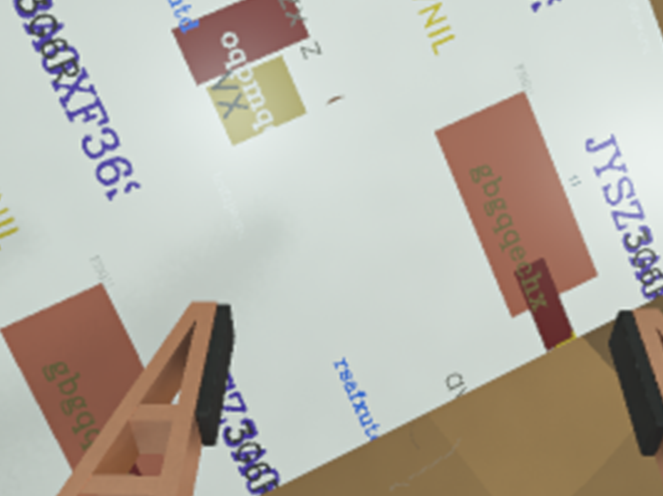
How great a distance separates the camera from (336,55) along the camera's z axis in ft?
0.67

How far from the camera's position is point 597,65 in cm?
21.4

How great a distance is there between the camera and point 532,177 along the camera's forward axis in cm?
21.8

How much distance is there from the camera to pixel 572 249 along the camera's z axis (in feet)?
0.73

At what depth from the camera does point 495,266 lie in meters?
0.22

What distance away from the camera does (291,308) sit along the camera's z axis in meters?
0.21

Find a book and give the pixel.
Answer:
[259, 145]
